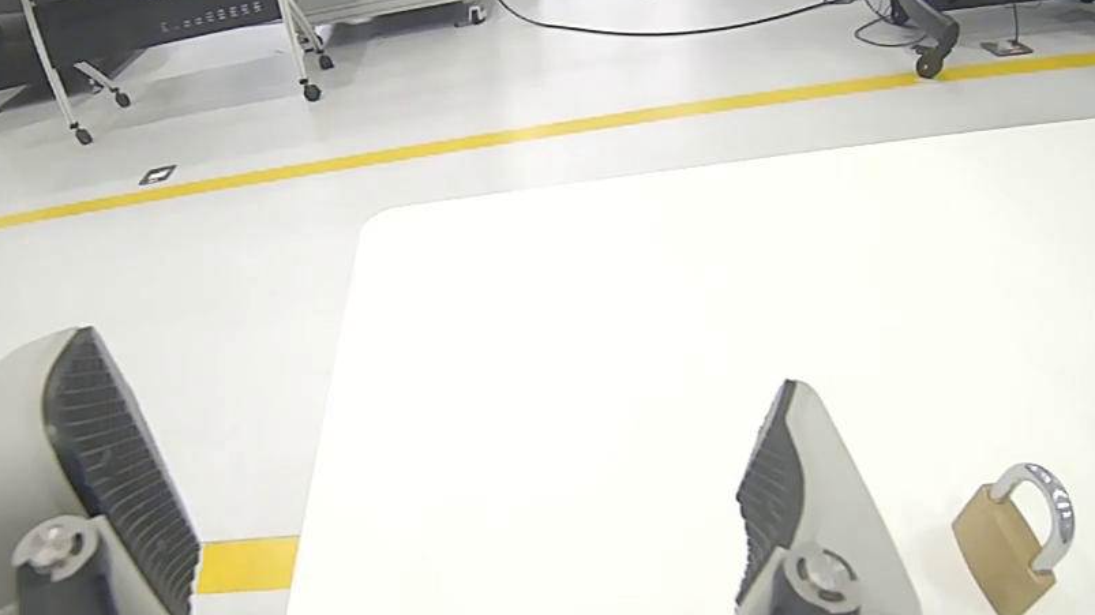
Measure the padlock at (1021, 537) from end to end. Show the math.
True span ≈ 4.3 cm
Edge pixels: (988, 484), (1052, 586)
Span in the image = sqrt((1052 - 988)^2 + (586 - 484)^2) = 120 px
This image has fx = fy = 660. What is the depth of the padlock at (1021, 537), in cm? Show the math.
Distance = focal length * true span / span in the image = 660 * 4.3 / 120 = 23.6 cm
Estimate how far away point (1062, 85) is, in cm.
182.9
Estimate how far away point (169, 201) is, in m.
2.196
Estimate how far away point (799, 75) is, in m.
2.162
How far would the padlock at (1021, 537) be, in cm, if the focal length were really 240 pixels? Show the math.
Distance = focal length * true span / span in the image = 240 * 4.3 / 120 = 8.6 cm
